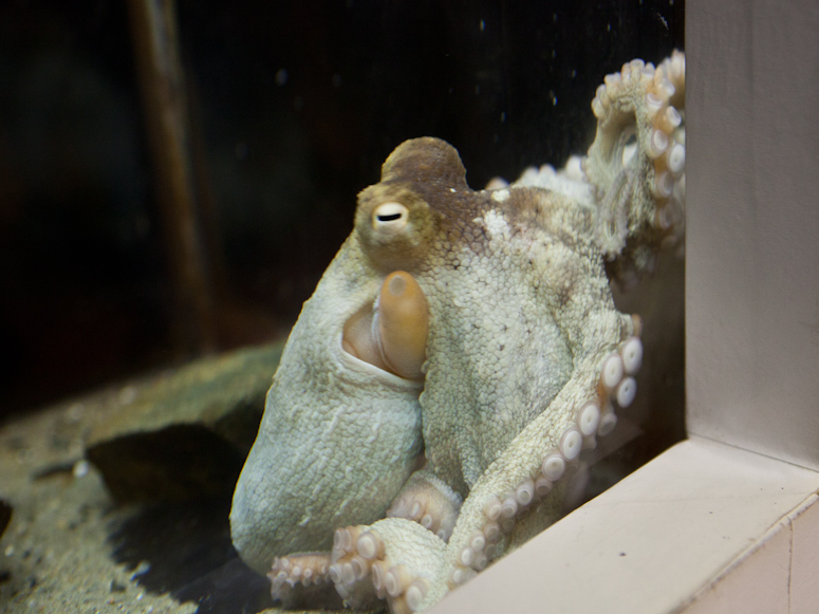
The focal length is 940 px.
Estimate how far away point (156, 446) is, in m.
0.60
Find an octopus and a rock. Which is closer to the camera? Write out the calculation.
Octopus: at (459, 360), depth ~ 40.1 cm
Rock: at (186, 428), depth ~ 57.2 cm
Depths: 40.1 < 57.2
Closer: octopus
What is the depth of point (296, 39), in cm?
48.3
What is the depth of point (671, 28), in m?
0.41
